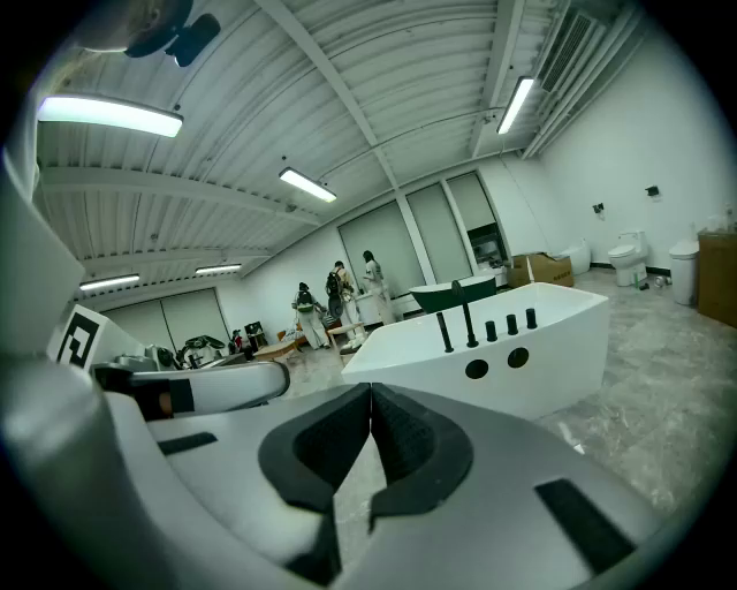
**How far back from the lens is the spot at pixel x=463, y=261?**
3.46 meters

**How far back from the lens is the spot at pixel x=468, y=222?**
3.37 meters

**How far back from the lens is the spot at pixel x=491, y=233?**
3.29 meters

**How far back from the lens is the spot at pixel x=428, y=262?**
3.61 meters

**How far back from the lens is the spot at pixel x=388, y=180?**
3.33 meters

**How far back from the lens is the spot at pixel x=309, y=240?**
4.44 meters

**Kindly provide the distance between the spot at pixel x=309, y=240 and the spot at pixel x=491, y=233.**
4.46 meters

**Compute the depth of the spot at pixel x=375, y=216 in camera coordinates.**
3.91 meters

